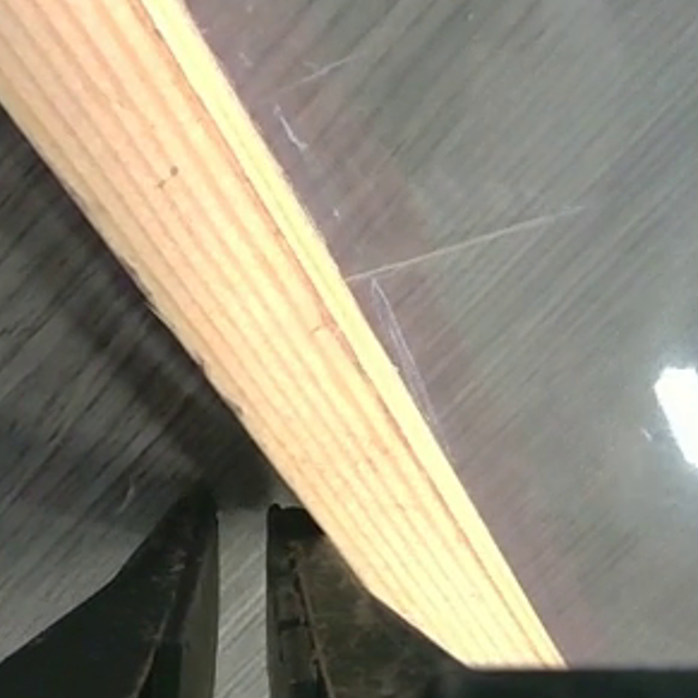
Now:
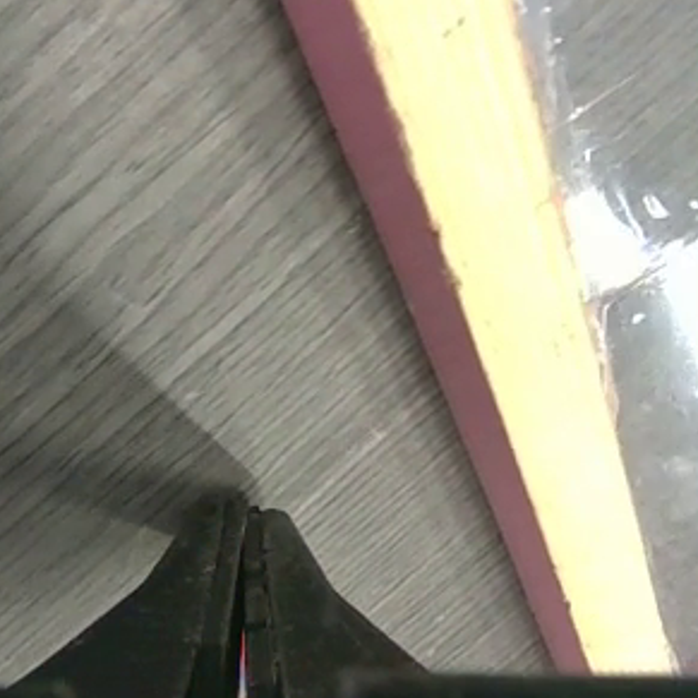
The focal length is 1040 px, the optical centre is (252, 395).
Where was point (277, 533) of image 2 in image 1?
on the gripper
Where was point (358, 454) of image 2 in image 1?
hidden
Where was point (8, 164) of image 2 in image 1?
out of view
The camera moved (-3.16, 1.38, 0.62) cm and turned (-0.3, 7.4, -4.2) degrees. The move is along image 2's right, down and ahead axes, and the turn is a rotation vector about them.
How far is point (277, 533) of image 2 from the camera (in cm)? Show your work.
In image 1: it moves with the camera, so can't triangulate
Depth ≈ 12.7 cm
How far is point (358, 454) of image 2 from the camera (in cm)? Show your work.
In image 1: hidden, so can't triangulate
Depth ≈ 15.4 cm
